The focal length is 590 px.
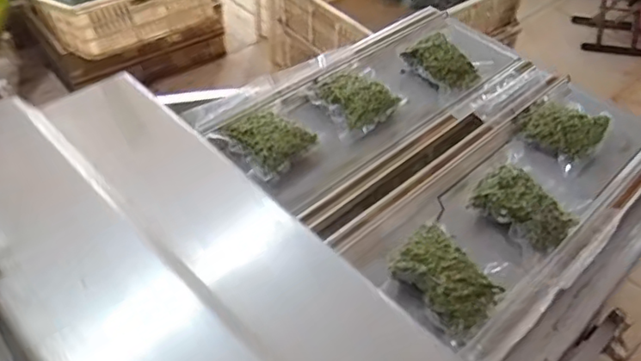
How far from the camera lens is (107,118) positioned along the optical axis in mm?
736

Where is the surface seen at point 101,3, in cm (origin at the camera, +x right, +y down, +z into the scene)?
(-64.3, -52.3, 178.1)

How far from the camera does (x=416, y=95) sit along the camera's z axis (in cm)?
104.0

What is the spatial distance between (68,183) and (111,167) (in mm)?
67

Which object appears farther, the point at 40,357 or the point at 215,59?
the point at 215,59

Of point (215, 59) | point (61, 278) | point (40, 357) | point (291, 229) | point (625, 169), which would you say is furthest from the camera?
point (215, 59)

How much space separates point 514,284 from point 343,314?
0.890 ft

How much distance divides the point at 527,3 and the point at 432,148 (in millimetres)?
1973

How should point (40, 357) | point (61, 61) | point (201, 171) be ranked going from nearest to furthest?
point (40, 357), point (201, 171), point (61, 61)

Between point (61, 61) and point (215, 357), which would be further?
point (61, 61)

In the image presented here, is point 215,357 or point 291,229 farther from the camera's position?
point 291,229

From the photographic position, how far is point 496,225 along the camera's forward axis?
2.508 ft

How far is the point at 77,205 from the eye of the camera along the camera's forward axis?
23.38 inches

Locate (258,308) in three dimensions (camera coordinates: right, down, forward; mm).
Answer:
(-56, 118, 559)

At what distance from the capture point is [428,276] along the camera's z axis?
2.236 ft

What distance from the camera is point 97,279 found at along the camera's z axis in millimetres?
548

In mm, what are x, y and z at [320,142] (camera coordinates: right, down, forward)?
(2, -57, 881)

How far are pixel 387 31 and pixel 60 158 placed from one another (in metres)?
0.721

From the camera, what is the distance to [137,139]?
0.713 metres

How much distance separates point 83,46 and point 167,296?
149.8 centimetres

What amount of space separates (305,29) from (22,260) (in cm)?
119.8

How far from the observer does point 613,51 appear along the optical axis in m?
2.371

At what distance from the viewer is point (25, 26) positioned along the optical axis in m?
2.107
